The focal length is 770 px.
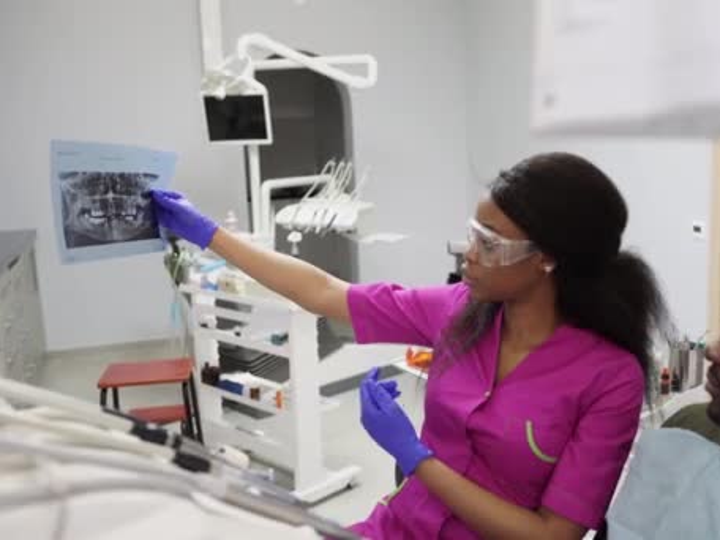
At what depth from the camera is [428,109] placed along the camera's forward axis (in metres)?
5.24

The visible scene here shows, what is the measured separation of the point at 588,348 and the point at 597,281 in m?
0.13

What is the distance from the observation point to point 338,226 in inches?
132

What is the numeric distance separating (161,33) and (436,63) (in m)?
1.78

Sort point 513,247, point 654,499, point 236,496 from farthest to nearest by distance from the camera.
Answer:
1. point 513,247
2. point 654,499
3. point 236,496

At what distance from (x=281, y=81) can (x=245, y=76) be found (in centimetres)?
323

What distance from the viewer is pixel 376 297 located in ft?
5.68

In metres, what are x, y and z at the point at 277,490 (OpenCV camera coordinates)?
(-0.08, 0.21, 0.76)

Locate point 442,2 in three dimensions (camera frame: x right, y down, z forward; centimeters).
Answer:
(56, -179, 515)

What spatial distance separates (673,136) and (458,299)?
1241 millimetres

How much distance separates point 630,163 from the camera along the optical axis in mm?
3696

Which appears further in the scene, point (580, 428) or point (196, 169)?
point (196, 169)

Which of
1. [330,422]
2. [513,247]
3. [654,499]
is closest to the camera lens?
[654,499]

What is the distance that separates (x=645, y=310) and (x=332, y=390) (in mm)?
2863

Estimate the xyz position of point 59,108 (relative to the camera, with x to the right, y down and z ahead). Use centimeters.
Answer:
(-177, -95, 465)

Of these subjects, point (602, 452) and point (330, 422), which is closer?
point (602, 452)

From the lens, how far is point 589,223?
54.0 inches

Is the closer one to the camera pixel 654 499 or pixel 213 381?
pixel 654 499

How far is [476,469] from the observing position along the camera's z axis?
1.43 metres

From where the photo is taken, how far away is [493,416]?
1.41 m

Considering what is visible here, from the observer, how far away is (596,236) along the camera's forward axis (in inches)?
54.5

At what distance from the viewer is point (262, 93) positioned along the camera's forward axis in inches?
135

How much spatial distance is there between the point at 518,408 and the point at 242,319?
176 cm
